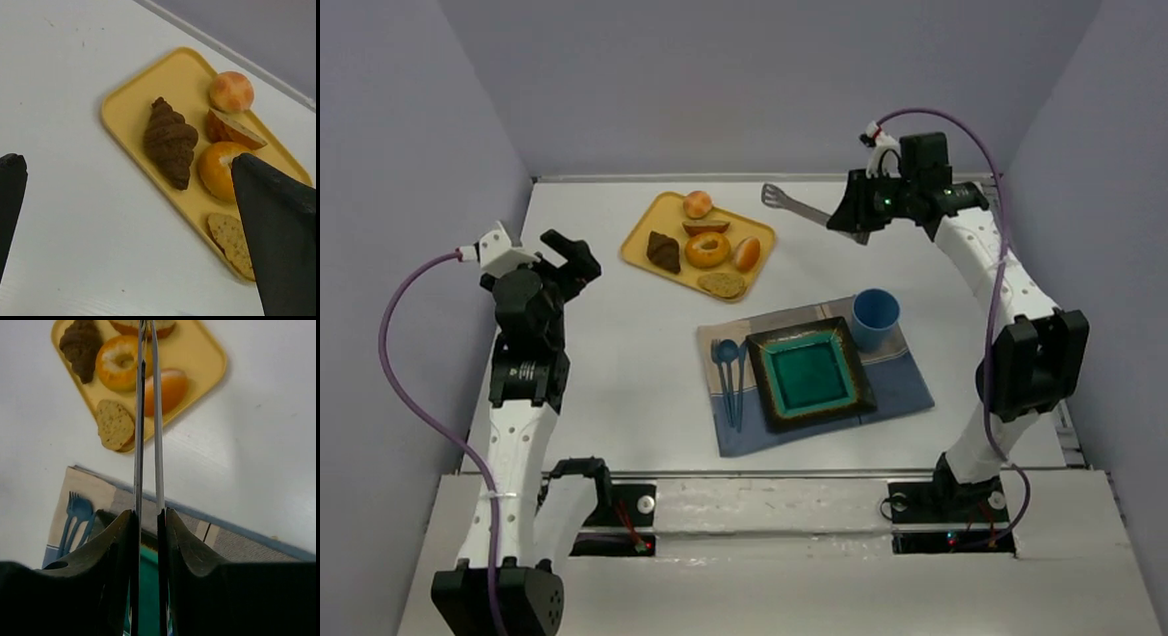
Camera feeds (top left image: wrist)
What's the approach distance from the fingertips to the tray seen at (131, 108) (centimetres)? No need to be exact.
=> 24 cm
